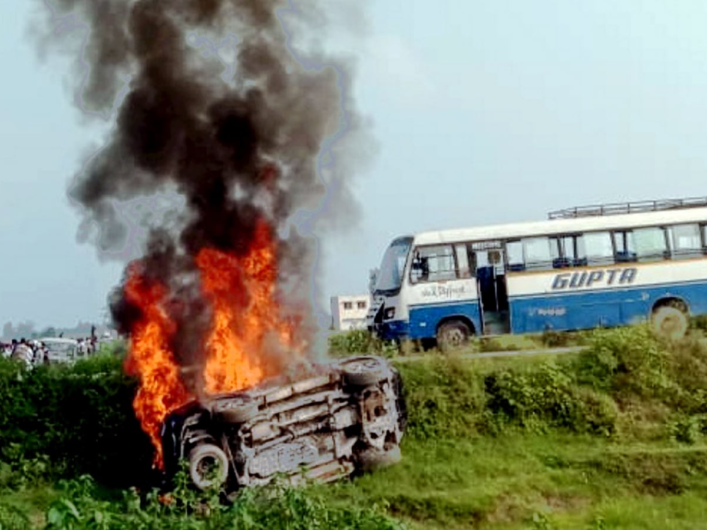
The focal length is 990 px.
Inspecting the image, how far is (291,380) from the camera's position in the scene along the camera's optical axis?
1516 centimetres

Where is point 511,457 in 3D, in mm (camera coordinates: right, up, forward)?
(2625, -3203, 16382)

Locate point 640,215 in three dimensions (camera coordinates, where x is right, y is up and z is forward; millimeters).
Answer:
(6447, 1118, 22055)

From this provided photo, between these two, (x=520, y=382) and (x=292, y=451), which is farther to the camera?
(x=520, y=382)

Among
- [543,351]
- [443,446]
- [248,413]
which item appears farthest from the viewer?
[543,351]

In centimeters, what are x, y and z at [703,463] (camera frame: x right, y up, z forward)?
(545, -309, 1528)

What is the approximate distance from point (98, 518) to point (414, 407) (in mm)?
11884

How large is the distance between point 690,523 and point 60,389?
10.7m

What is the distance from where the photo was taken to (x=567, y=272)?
21.9m

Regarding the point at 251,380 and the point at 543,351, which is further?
the point at 543,351

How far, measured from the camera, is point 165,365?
16.8 m

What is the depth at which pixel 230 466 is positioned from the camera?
46.8ft

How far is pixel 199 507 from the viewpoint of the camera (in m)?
9.79

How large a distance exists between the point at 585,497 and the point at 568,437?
7.23ft

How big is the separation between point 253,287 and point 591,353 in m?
6.41

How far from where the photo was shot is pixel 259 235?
58.2 feet

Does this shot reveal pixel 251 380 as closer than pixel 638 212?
Yes

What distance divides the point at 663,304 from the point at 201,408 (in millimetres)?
11989

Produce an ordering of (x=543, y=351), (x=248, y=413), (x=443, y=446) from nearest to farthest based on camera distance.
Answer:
(x=248, y=413)
(x=443, y=446)
(x=543, y=351)

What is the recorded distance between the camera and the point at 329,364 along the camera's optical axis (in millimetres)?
15932

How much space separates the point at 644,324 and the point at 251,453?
343 inches

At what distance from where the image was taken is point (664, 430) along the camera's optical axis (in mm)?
16843

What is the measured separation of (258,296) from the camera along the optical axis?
17.2m
